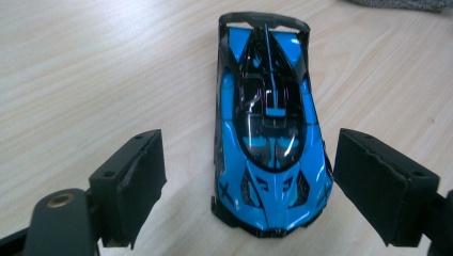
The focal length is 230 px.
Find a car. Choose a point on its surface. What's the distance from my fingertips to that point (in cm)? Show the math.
Where the fingertips would meet: pixel (246, 143), depth ≈ 11.4 cm
Car: pixel (272, 176), depth ≈ 12.9 cm
Ahead = object depth − fingertip depth = 12.9 − 11.4 = 1.5 cm
Right of the fingertips ≈ 1.6 cm
Down from the fingertips ≈ 2.0 cm
Total distance = √(ahead² + right² + down²) = √(1.5² + 1.6² + 2.0²) = 3.0 cm
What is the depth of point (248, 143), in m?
0.135
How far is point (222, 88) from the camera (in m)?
0.152
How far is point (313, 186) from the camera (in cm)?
13.0
